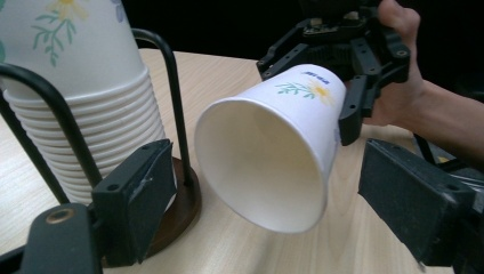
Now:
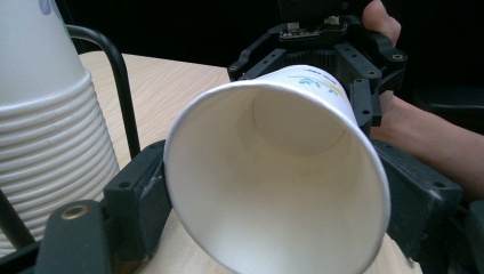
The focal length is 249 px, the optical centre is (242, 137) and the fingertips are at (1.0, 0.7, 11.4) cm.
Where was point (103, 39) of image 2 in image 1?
[158, 39]
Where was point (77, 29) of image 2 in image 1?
[138, 31]
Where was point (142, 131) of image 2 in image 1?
[185, 119]
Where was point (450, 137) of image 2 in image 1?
out of view
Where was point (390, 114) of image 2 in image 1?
[422, 101]
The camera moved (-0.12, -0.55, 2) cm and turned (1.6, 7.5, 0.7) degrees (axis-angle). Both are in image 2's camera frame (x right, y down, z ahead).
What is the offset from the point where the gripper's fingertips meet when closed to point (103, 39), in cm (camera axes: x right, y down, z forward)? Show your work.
In image 1: (158, 39)
Lens distortion: small
With the camera's turn undone = (158, 39) rotated by (-1.6, -7.5, -0.7) degrees = (120, 43)
Shift in x = 120 − 103 = 17 px
Pixels from centre = 120 − 242 = -122 px
Depth = (focal length × move right − pixels from centre × move ahead) ÷ shift = (249 × (-0.12) − (-122) × 2) ÷ 17 = (-29.88 − (-244)) ÷ 17 = 214.12 ÷ 17 = 12.6 cm
Right of the camera = (x − centre x) × depth ÷ focal length = (103 − 242) × 12.6 ÷ 249 = -7.0 cm
Down from the camera = (y − centre y) × depth ÷ focal length = (39 − 137) × 12.6 ÷ 249 = -5.0 cm
From the fingertips = (right, down, depth) − fingertips = (-7.0, -5.0, 12.6) − (1.0, 0.7, 11.4) = (-8.0, -5.7, 1.2) cm
Between the fingers? no
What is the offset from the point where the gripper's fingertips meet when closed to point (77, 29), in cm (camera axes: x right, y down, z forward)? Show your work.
In image 1: (138, 31)
Lens distortion: small
With the camera's turn undone = (138, 31) rotated by (-1.6, -7.5, -0.7) degrees = (97, 34)
Shift in x = 97 − 77 = 20 px
Pixels from centre = 97 − 242 = -145 px
Depth = (focal length × move right − pixels from centre × move ahead) ÷ shift = (249 × (-0.12) − (-145) × 2) ÷ 20 = (-29.88 − (-290)) ÷ 20 = 260.12 ÷ 20 = 13.0 cm
Right of the camera = (x − centre x) × depth ÷ focal length = (77 − 242) × 13.0 ÷ 249 = -8.6 cm
Down from the camera = (y − centre y) × depth ÷ focal length = (29 − 137) × 13.0 ÷ 249 = -5.6 cm
From the fingertips = (right, down, depth) − fingertips = (-8.6, -5.6, 13.0) − (1.0, 0.7, 11.4) = (-9.6, -6.3, 1.6) cm
Between the fingers? no
